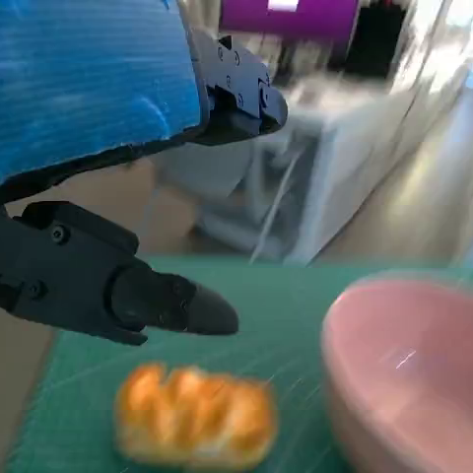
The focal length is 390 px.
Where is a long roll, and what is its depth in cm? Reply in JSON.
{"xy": [193, 417], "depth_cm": 24.6}
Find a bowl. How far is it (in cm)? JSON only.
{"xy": [433, 366], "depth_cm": 31.9}
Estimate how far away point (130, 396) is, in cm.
25.2
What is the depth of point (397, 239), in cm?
165.2
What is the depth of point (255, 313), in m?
0.409
